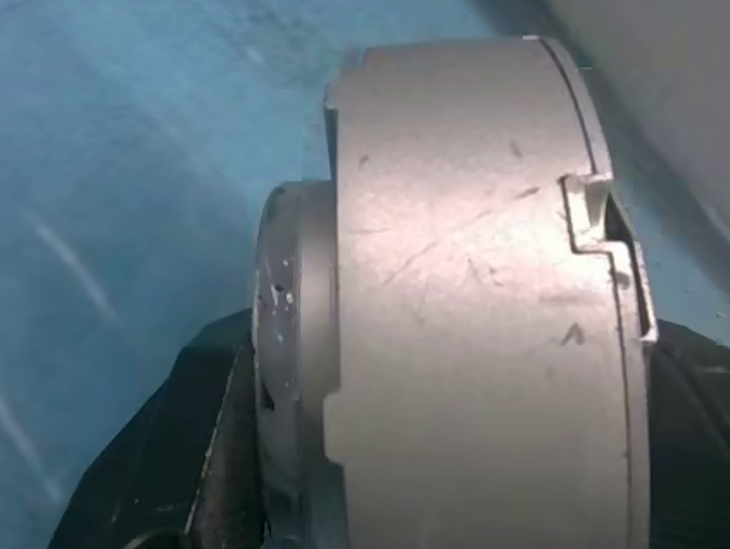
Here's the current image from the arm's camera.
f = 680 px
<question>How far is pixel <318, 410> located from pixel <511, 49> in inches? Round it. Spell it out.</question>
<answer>two inches</answer>
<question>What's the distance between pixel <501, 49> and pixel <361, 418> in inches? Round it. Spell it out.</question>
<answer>two inches</answer>
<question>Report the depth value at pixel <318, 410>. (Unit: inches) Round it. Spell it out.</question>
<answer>three inches</answer>
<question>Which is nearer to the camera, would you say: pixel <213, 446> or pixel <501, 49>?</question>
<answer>pixel <213, 446></answer>
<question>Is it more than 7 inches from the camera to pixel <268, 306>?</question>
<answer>no</answer>
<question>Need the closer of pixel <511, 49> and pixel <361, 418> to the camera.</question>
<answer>pixel <361, 418></answer>
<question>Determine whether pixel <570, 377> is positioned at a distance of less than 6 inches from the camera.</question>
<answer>yes</answer>
